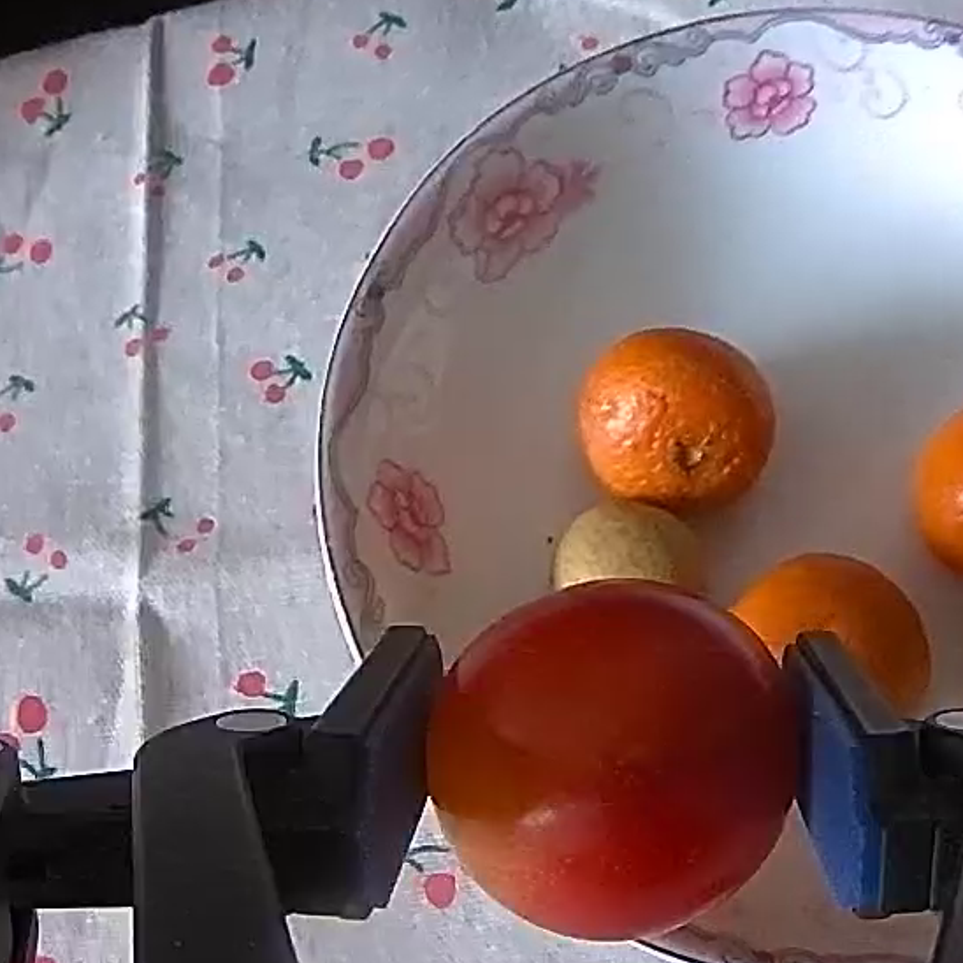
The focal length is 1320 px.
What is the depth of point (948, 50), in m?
0.257
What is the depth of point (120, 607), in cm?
22.7
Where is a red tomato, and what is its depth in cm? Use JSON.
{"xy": [612, 754], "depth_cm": 12.2}
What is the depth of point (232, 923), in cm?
7.3
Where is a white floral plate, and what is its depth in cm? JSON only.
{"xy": [914, 215], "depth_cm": 26.3}
